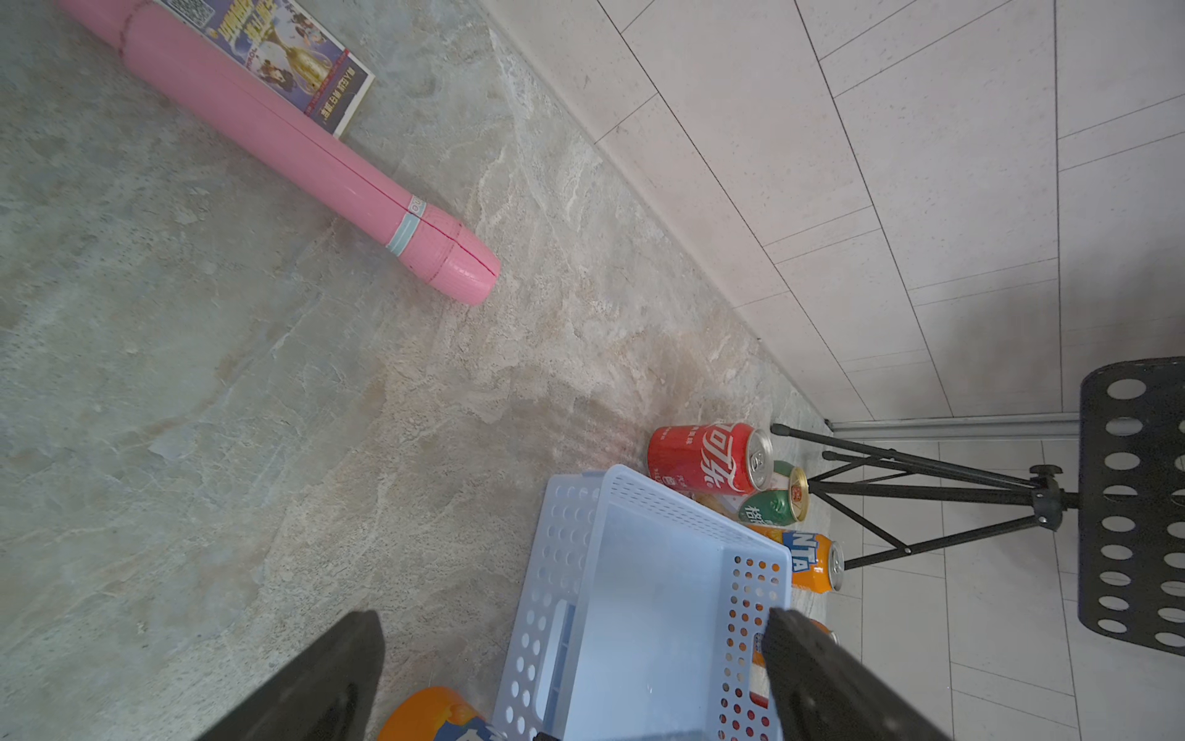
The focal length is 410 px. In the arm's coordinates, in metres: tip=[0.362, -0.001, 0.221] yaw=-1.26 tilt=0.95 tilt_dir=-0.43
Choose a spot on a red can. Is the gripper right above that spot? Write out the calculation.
Red can: pixel (718, 459)
Where the gripper would land: (334, 529)
Offset right in the image: about 0.284 m
Offset up in the image: about 0.039 m
Image right, in the arm's axes = (cos(yaw), sin(yaw)) = (cos(-1.26), sin(-1.26)) = (0.306, -0.952)
Image up, in the arm's axes = (-sin(yaw), cos(yaw)) = (0.952, 0.306)
Move = offset right * image right + offset up * image up = 0.284 * (0.306, -0.952) + 0.039 * (0.952, 0.306) = (0.124, -0.258) m
New position = tip + move = (0.362, -0.001) + (0.124, -0.258) = (0.486, -0.259) m
Length of the move = sqrt(0.124^2 + (-0.258)^2) = 0.286 m
Lined up (within 0.02 m)? 0.286 >= 0.02, so no
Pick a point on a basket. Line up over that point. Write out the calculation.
Basket: pixel (656, 585)
Where the gripper would land: (334, 529)
Offset right in the image: about 0.301 m
Offset up in the image: about -0.079 m
Image right, in the arm's axes = (cos(yaw), sin(yaw)) = (cos(-1.26), sin(-1.26)) = (0.306, -0.952)
Image up, in the arm's axes = (-sin(yaw), cos(yaw)) = (0.952, 0.306)
Move = offset right * image right + offset up * image up = 0.301 * (0.306, -0.952) + (-0.079) * (0.952, 0.306) = (0.017, -0.311) m
New position = tip + move = (0.362, -0.001) + (0.017, -0.311) = (0.379, -0.312) m
Length of the move = sqrt(0.017^2 + (-0.311)^2) = 0.311 m
Already lined up (within 0.02 m)? 0.311 >= 0.02, so no
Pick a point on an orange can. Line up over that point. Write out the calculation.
Orange can: pixel (434, 716)
Where the gripper would land: (334, 529)
Offset right in the image: about 0.056 m
Offset up in the image: about -0.102 m
Image right, in the arm's axes = (cos(yaw), sin(yaw)) = (cos(-1.26), sin(-1.26)) = (0.306, -0.952)
Image up, in the arm's axes = (-sin(yaw), cos(yaw)) = (0.952, 0.306)
Move = offset right * image right + offset up * image up = 0.056 * (0.306, -0.952) + (-0.102) * (0.952, 0.306) = (-0.080, -0.085) m
New position = tip + move = (0.362, -0.001) + (-0.080, -0.085) = (0.282, -0.086) m
Length of the move = sqrt((-0.080)^2 + (-0.085)^2) = 0.117 m
Already lined up (within 0.02 m)? 0.117 >= 0.02, so no
